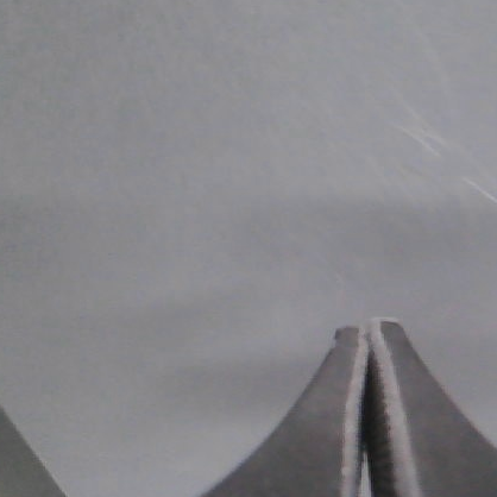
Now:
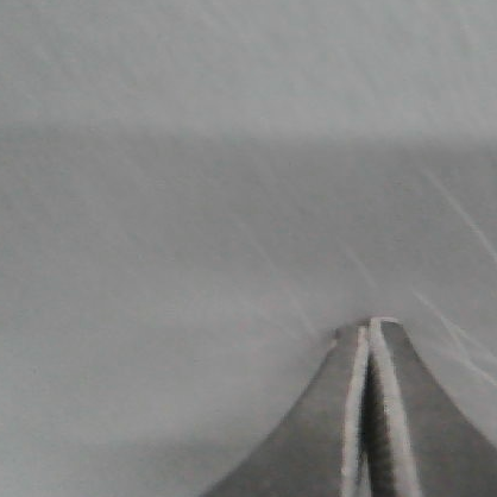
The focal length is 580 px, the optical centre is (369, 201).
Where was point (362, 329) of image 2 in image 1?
moved
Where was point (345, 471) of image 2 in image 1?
on the gripper
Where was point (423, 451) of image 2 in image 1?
on the gripper
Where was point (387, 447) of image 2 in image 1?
on the gripper
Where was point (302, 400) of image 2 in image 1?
on the gripper
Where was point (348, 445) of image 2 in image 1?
on the gripper
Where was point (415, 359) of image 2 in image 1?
on the gripper
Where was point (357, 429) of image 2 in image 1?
on the gripper
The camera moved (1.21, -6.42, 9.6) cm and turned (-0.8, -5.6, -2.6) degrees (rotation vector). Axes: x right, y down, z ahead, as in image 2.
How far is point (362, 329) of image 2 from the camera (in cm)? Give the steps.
Match in image 1: it moved, so can't triangulate
Estimated depth ≈ 10.9 cm
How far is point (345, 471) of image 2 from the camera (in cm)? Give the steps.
Match in image 1: it moves with the camera, so can't triangulate
Estimated depth ≈ 6.7 cm
